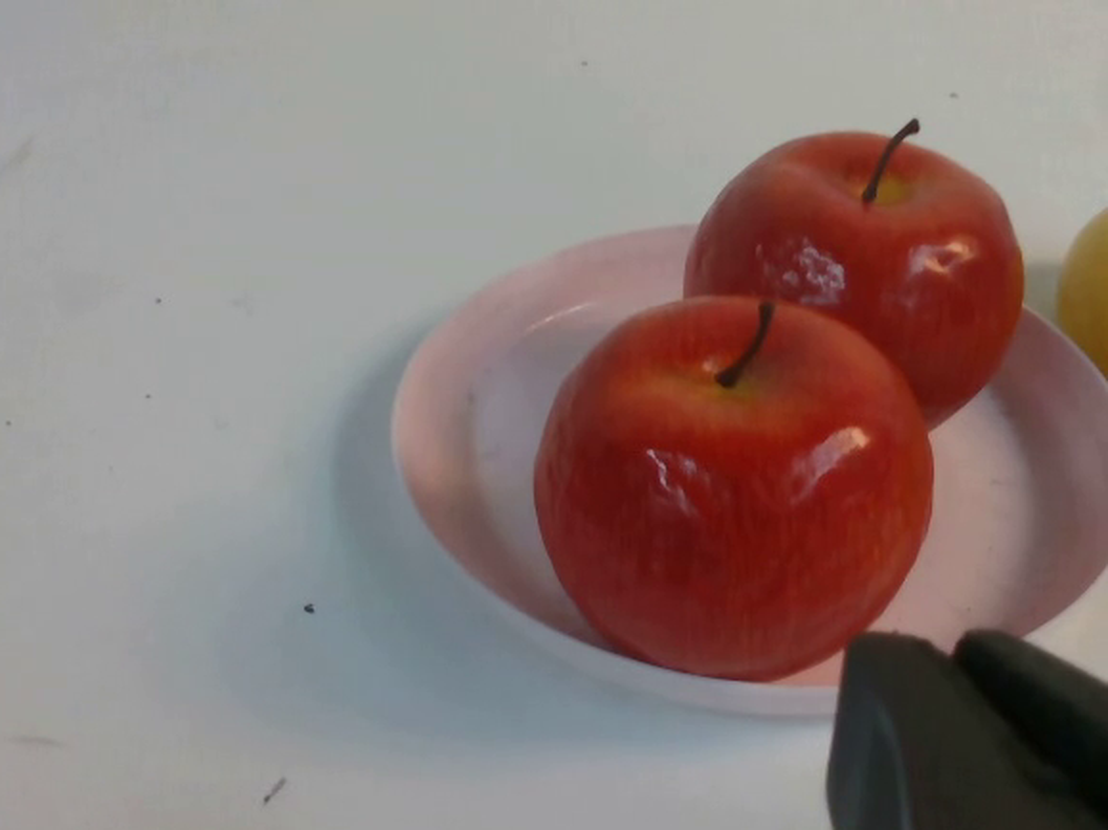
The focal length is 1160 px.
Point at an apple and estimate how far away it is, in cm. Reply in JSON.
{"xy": [735, 459], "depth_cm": 21.3}
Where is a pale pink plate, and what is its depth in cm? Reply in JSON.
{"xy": [1013, 559], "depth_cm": 28.8}
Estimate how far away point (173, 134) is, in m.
0.477
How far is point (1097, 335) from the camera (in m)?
0.329
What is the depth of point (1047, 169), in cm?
43.3
